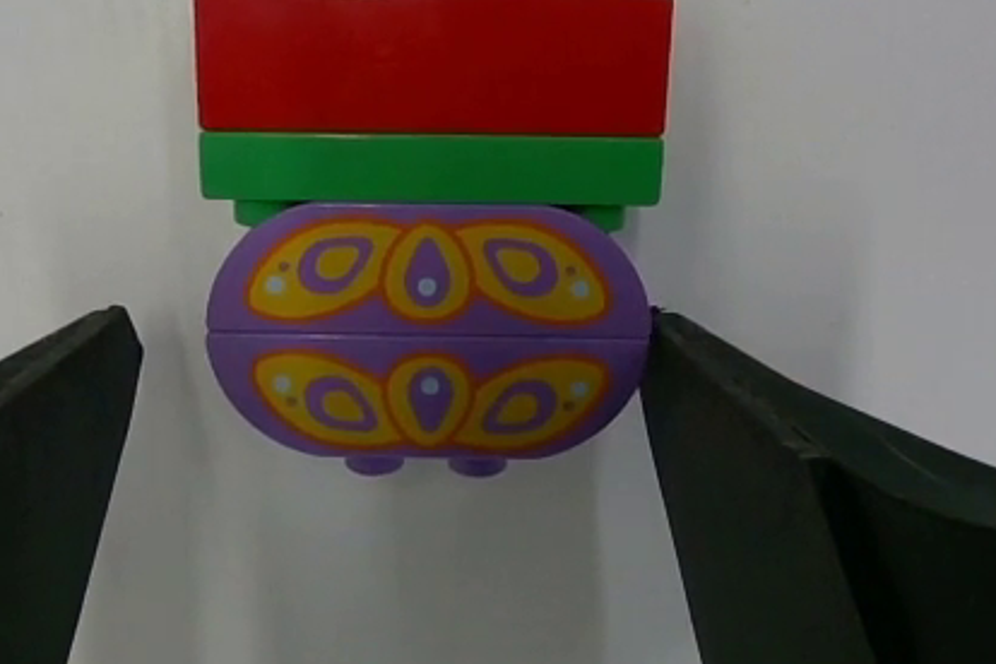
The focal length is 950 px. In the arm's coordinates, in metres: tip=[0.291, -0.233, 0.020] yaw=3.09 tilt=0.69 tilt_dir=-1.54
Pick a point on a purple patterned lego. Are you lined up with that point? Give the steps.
Purple patterned lego: at (429, 335)
Where the gripper would land, going straight down: (382, 337)
Gap right in the picture ≈ 0.009 m
Gap up in the picture ≈ 0.006 m
Picture right, in the arm's axes = (cos(yaw), sin(yaw)) = (cos(3.09), sin(3.09)) = (-0.999, 0.052)
Picture up, in the arm's axes = (-sin(yaw), cos(yaw)) = (-0.052, -0.999)
Move = gap right × picture right + gap up × picture up = 0.009 × (-0.999, 0.052) + 0.006 × (-0.052, -0.999) = (-0.009, -0.006) m
Target = tip + move = (0.291, -0.233) + (-0.009, -0.006) = (0.282, -0.239) m
Length of the move = √((-0.009)² + (-0.006)²) = 0.011 m
Lined up (within 0.02 m)? 0.011 < 0.02, so yes
